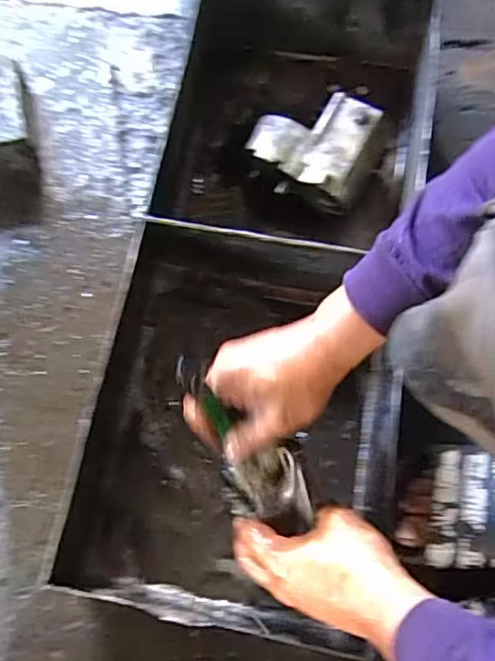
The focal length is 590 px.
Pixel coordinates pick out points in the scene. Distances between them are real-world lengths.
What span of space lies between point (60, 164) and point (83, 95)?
0.10 m

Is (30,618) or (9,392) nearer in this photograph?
(30,618)

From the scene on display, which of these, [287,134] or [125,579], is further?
[287,134]

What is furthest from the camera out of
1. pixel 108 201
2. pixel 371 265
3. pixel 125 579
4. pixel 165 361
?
pixel 108 201

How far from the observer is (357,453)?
62.5cm

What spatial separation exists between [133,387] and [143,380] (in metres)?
0.01

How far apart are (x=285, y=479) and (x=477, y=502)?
20.0cm

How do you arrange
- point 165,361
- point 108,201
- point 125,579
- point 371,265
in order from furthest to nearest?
point 108,201 > point 165,361 > point 125,579 > point 371,265

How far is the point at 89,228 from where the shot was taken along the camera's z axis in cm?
70.5

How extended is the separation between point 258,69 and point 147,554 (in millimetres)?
593

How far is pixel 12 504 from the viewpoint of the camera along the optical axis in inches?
23.91

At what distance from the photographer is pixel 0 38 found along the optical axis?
791 millimetres

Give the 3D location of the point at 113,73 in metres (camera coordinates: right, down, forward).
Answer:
(-0.178, -0.340, 0.772)

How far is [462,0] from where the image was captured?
2.668 feet

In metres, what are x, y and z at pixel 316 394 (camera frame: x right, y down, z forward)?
(0.052, 0.048, 0.443)

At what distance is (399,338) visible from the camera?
307 mm

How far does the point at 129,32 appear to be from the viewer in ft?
2.59

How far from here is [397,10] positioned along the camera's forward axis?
0.68m

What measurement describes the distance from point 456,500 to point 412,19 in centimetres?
53.6

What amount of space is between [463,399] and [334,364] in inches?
5.79

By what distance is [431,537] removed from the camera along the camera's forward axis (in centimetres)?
56.5

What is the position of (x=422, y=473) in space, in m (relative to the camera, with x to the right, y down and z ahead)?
(0.177, 0.145, 0.596)

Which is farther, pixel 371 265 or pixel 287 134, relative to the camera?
pixel 287 134
